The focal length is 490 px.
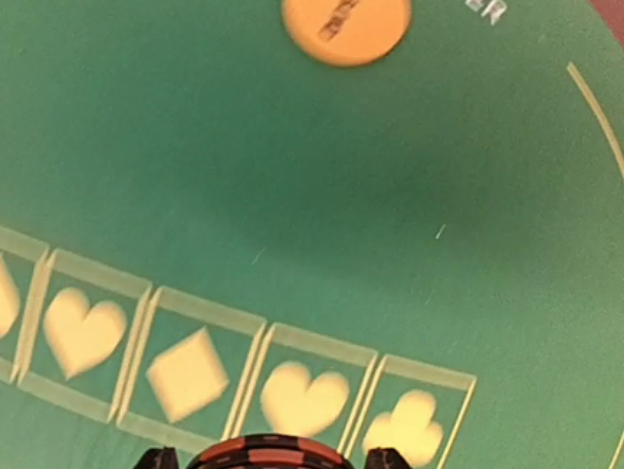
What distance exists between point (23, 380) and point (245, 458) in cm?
13.7

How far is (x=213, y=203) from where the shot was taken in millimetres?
177

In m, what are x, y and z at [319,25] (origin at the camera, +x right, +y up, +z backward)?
(0.004, 0.081, -0.179)

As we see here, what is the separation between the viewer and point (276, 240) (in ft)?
0.590

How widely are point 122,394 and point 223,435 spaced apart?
0.043 m

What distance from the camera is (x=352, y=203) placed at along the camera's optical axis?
0.599 ft

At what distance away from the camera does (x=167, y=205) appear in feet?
0.576

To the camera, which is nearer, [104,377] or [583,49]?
[104,377]

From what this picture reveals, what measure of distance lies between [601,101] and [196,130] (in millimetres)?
181

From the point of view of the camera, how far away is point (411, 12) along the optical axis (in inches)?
7.27

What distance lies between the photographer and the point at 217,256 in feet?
0.583

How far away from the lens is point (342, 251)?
18.2 cm

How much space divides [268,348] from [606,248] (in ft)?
0.509

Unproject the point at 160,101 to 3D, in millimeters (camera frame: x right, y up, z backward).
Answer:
(-57, 51, -175)

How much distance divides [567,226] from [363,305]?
3.81 inches

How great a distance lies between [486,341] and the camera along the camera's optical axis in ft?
0.621

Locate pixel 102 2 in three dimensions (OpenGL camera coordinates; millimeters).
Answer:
(-84, 96, -171)

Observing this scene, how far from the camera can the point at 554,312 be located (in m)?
0.193

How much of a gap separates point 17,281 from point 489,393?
0.652ft
